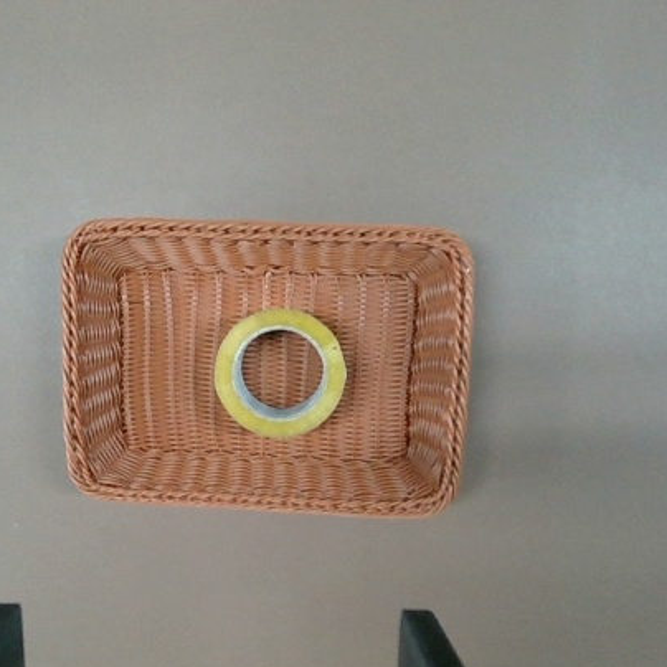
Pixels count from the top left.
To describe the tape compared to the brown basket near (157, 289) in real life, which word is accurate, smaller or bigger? smaller
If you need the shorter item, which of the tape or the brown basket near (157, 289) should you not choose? the brown basket
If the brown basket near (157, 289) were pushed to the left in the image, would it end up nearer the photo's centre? no
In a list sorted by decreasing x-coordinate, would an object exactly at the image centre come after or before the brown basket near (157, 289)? before
